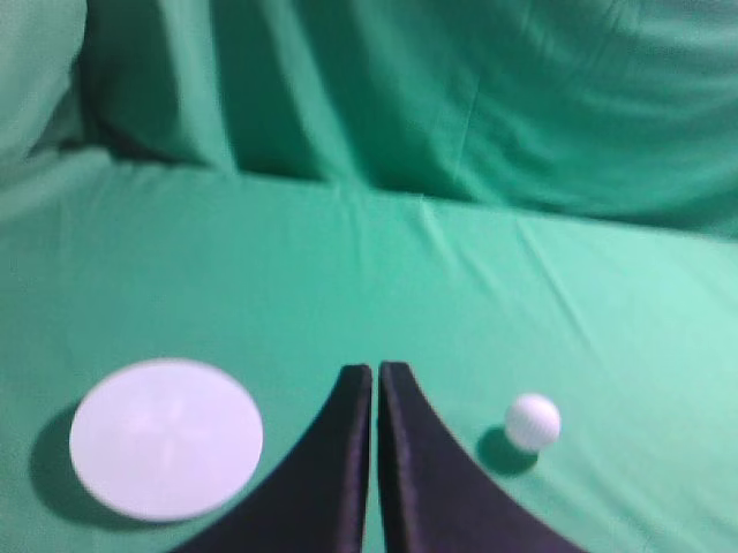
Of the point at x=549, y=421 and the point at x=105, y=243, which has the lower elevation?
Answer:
point at x=105, y=243
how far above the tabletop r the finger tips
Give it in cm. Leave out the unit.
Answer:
23.4
